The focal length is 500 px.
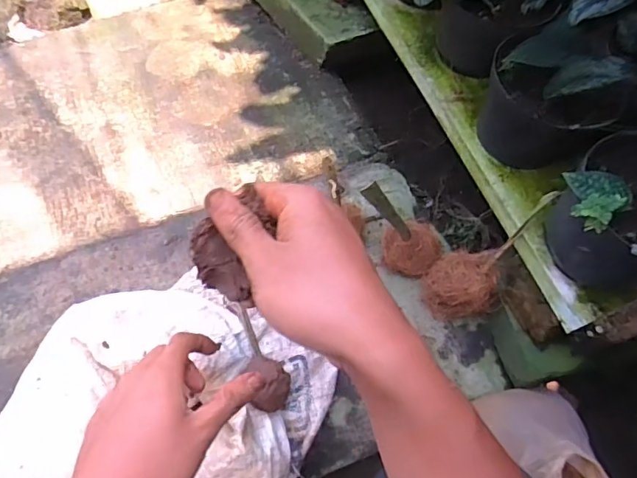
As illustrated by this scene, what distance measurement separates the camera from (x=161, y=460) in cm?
31.5

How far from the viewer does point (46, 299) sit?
77.5cm

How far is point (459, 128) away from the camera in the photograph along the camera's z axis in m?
0.772

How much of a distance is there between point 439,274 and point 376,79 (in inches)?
20.81

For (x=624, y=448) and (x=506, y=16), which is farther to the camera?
(x=624, y=448)

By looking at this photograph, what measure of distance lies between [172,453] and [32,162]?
2.497ft

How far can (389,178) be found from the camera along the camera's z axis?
3.016ft

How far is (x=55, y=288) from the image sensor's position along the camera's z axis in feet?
2.572

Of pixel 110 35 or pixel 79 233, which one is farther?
pixel 110 35

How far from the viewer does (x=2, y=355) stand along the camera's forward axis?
28.77 inches

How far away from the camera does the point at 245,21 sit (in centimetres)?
105.4

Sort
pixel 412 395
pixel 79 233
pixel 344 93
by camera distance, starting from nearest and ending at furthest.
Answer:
1. pixel 412 395
2. pixel 79 233
3. pixel 344 93

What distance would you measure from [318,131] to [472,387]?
20.36 inches

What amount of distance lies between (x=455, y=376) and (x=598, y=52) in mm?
501

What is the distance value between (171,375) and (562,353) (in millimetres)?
580

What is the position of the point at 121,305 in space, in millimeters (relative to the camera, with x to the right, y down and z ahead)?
(-270, 90, 672)

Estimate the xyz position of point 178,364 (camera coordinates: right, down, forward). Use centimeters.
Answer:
(-10.2, 9.2, 36.1)

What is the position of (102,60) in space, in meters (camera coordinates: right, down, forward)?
(-0.439, -0.363, 0.998)

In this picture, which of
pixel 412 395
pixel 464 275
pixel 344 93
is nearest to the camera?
pixel 412 395

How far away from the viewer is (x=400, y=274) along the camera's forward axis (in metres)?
0.805

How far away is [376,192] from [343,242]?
0.427 m

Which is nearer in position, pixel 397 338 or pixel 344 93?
pixel 397 338

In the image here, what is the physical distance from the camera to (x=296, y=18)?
98.4cm
